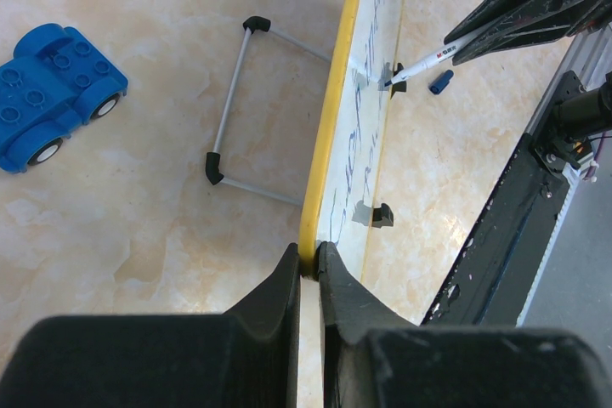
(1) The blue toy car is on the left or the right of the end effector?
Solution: Left
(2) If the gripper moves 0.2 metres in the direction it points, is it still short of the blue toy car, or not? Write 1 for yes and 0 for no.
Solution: 0
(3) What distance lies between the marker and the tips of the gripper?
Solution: 0.221 metres
